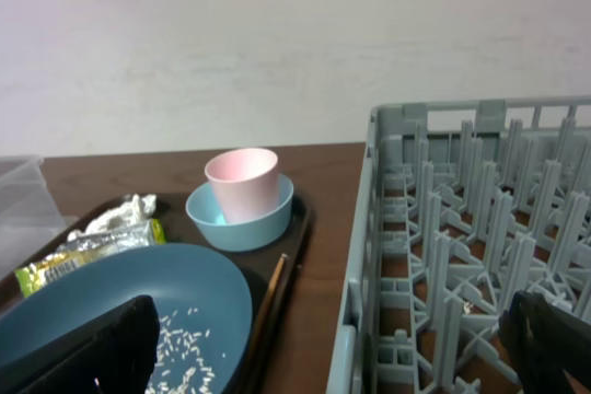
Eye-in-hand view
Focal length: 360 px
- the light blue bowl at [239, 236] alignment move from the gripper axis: left: 0.089 meters / down: 0.117 meters
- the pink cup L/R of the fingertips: left
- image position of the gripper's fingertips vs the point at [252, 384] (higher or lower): higher
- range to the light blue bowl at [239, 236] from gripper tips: 0.280 meters
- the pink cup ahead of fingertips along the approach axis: 0.242 meters
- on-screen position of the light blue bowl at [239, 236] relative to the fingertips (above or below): above
